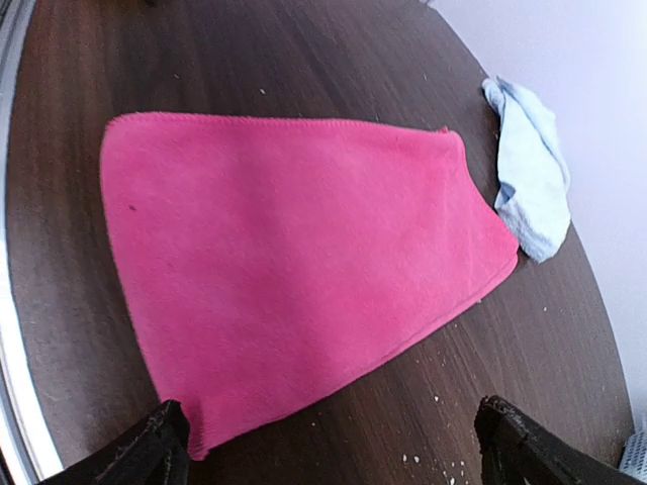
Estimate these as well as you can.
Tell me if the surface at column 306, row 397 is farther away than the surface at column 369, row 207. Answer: no
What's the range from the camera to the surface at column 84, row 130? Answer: around 14.4 centimetres
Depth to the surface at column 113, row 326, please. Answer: around 12.2 centimetres
